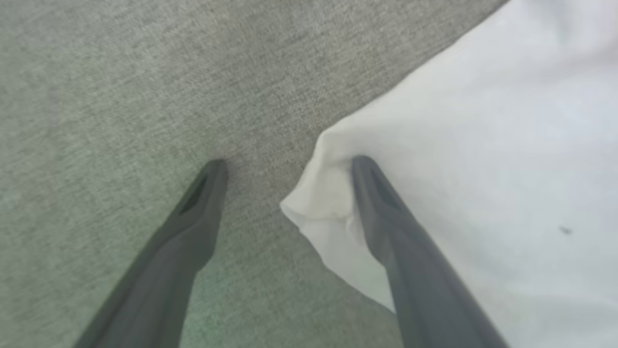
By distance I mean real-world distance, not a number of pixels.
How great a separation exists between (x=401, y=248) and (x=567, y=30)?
0.085 m

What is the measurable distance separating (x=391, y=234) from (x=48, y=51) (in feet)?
0.381

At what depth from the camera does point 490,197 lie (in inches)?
3.98

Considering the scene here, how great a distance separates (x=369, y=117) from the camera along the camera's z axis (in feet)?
0.307

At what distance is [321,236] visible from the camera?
3.87 inches

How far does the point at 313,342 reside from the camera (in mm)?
102

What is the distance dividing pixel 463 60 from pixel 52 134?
0.130 meters

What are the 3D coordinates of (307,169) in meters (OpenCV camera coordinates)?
(-0.001, -0.001, 0.096)

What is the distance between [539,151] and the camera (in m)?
0.099

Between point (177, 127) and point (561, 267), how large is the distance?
5.08 inches

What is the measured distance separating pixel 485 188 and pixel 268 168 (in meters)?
0.068

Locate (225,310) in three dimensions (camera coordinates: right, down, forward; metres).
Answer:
(-0.026, 0.042, 0.101)

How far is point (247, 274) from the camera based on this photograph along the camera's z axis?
0.326ft

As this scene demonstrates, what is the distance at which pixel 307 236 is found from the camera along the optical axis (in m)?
0.098

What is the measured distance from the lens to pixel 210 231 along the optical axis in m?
0.083

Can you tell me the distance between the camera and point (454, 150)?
0.099 meters

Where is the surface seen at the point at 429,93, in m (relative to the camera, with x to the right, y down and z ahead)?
(0.036, -0.024, 0.094)

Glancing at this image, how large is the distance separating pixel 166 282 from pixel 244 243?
33mm
